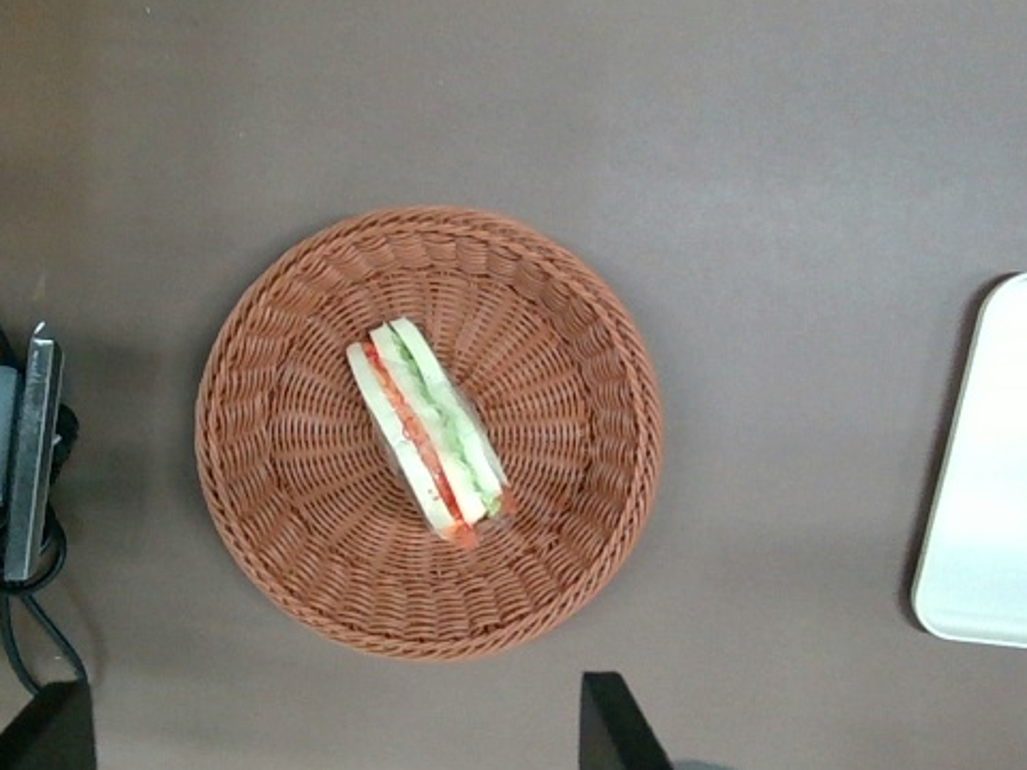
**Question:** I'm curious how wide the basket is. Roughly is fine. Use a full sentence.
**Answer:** The real width of the basket is roughly 293 millimetres.

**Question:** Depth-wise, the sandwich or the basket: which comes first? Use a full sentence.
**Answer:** In the comparison between the sandwich and the basket, the closer to the camera is the sandwich.

